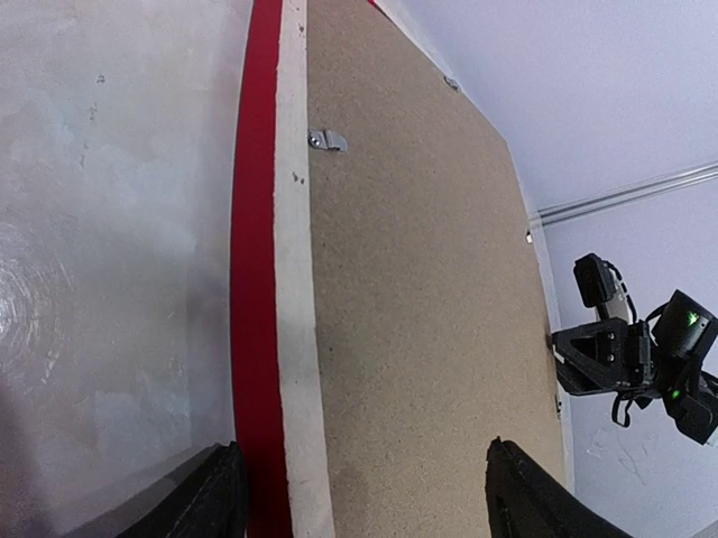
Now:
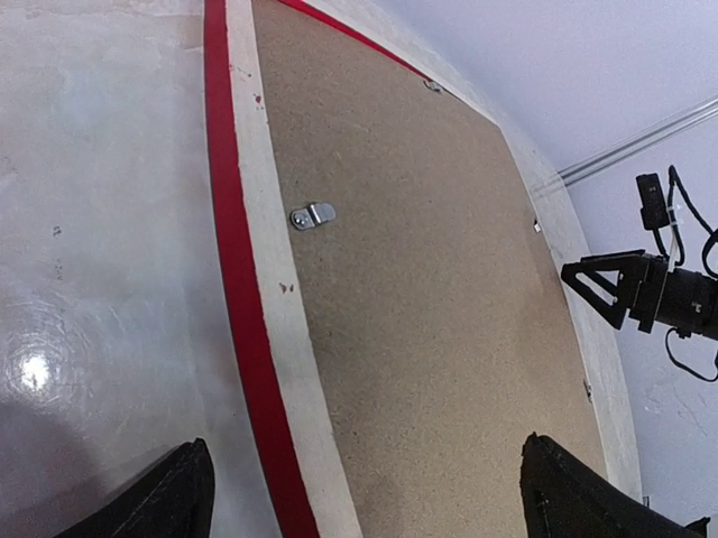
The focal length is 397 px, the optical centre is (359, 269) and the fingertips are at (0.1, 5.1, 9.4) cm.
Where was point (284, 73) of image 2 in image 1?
[322, 23]
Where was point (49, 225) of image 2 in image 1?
[95, 73]
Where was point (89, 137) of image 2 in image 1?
[149, 18]
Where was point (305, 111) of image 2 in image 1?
[336, 58]
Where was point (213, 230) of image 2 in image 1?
[238, 131]
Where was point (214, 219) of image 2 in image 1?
[238, 118]
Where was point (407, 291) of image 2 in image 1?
[402, 238]
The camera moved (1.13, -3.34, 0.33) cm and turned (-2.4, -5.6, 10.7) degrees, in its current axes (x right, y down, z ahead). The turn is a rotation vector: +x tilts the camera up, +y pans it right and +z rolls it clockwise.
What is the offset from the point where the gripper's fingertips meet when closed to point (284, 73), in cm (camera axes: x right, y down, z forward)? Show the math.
Match in image 1: (322, 23)
Lens distortion: too large to triangulate
Depth ≈ 18.3 cm
Right of the camera ≈ -3.9 cm
Down from the camera ≈ -10.0 cm
Offset = (right, down, depth) - fingertips = (-3.9, -10.0, 18.3) - (0.1, 5.1, 9.4) = (-4.0, -15.1, 8.9) cm
Between the fingers? no
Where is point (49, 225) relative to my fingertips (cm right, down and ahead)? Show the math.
Match in image 1: (95, 73)
Lens distortion: too large to triangulate
Depth ≈ 8.8 cm
Right of the camera ≈ -8.8 cm
Down from the camera ≈ -1.2 cm
Offset = (right, down, depth) - fingertips = (-8.8, -1.2, 8.8) - (0.1, 5.1, 9.4) = (-8.9, -6.3, -0.6) cm
Between the fingers? no
